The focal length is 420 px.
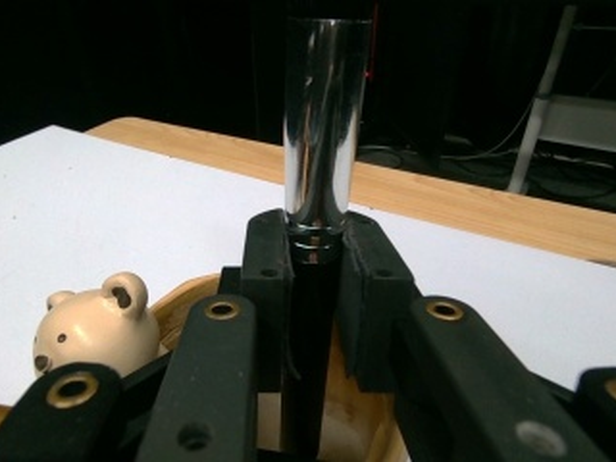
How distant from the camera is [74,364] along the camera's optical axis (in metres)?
0.059

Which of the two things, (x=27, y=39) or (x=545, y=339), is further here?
(x=27, y=39)

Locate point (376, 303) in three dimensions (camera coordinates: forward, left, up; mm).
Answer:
(75, -12, -13)

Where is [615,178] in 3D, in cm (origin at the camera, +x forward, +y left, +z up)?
(171.7, -118.5, 20.5)

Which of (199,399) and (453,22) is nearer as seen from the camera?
(199,399)

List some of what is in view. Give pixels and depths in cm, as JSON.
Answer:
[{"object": "chrome cap", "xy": [322, 124], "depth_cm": 8.1}]

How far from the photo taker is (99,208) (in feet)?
1.024

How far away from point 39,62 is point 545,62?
1.450m

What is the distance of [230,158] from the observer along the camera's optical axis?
16.47 inches

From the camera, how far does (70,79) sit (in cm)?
110.4

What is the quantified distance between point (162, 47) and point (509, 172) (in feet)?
4.563

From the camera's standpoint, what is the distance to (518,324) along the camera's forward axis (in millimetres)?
208

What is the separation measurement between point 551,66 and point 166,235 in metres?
1.356

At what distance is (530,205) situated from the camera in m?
0.329

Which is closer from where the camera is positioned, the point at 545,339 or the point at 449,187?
the point at 545,339

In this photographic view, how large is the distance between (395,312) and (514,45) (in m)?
1.630

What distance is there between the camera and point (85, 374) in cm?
5.8

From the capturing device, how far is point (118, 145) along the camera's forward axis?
16.23 inches
